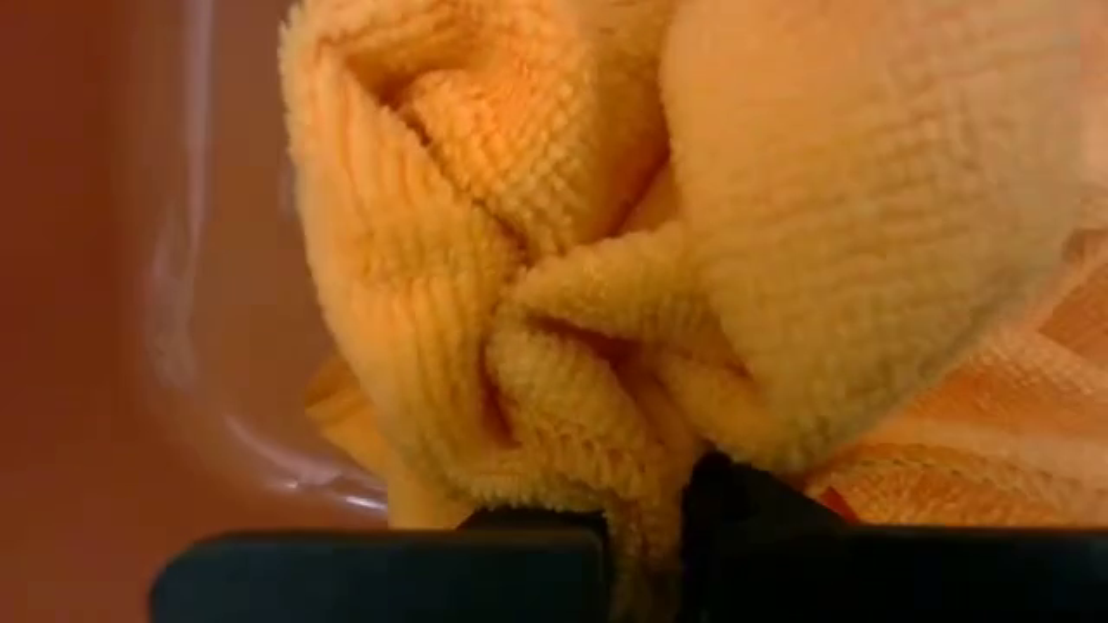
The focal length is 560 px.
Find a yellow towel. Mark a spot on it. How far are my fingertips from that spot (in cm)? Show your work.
Where the fingertips would meet: at (611, 415), depth ≈ 11.0 cm
Yellow towel: at (682, 217), depth ≈ 7.3 cm
Ahead = object depth − fingertip depth = 7.3 − 11.0 = -3.7 cm
Right of the fingertips ≈ 0.6 cm
Down from the fingertips ≈ -3.2 cm
Straight-line distance = √(ahead² + right² + down²) = √((-3.7)² + 0.6² + (-3.2)²) = 4.9 cm
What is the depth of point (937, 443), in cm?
9.2
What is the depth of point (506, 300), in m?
0.074
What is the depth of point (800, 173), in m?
0.065
